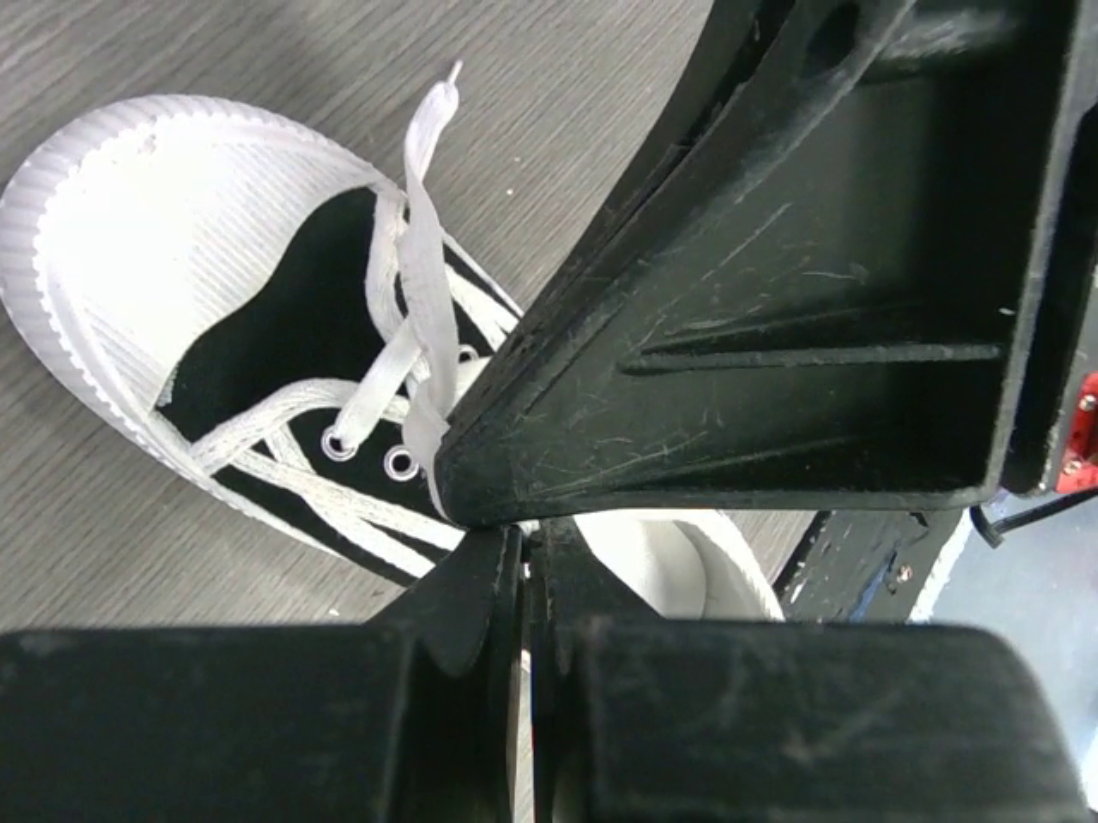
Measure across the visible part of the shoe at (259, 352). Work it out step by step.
Actual size ≈ 9.9 cm
Edges: (244, 104), (270, 525)
Size in the image = sqrt((270 - 244)^2 + (525 - 104)^2) = 422 px
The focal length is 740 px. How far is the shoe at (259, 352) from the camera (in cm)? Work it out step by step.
Distance from the camera = focal length * actual size / size in the image = 740 * 9.9 / 422 = 17.4 cm
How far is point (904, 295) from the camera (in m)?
0.102
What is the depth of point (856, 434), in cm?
11.3
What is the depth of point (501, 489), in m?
0.113
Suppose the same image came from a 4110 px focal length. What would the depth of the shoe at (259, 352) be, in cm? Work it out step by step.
Distance from the camera = focal length * actual size / size in the image = 4110 * 9.9 / 422 = 96.4 cm
